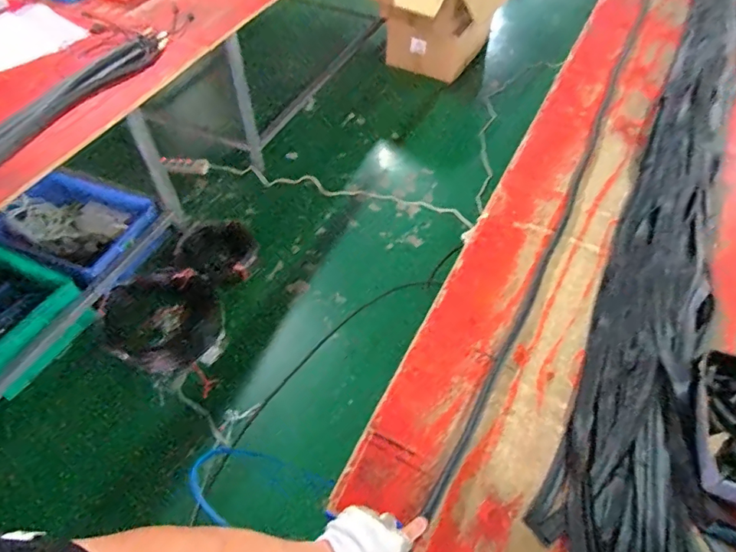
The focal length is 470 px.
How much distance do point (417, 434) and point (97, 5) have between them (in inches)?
77.35

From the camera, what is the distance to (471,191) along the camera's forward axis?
262.7cm

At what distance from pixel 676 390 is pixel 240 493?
3.746ft

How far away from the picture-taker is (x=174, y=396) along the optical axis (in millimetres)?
1629

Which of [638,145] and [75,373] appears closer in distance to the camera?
[638,145]

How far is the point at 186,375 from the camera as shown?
165.9cm

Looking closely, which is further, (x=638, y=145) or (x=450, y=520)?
(x=638, y=145)

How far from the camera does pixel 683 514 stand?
0.714 m

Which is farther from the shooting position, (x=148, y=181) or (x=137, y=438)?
(x=148, y=181)

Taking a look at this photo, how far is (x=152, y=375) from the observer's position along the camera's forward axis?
163.5 centimetres

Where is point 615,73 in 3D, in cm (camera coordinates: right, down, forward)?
(80.1, -65.4, 150.5)

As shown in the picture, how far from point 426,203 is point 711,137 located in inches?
44.17

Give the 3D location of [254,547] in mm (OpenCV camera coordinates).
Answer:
(-122, 293, 508)

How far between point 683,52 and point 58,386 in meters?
2.364

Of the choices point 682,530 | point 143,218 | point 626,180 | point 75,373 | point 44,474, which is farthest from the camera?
point 143,218

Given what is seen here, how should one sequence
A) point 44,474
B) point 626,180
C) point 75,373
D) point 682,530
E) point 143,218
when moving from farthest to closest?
point 143,218 → point 75,373 → point 44,474 → point 626,180 → point 682,530

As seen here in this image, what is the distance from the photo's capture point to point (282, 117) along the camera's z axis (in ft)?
7.922

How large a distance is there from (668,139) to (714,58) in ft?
1.705

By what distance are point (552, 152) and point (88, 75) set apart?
1406mm

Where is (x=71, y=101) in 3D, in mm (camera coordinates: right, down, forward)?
(-879, -519, 1423)

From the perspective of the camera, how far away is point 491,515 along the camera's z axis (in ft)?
2.413

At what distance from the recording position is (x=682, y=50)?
1599 millimetres

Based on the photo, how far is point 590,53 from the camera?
156.8 centimetres
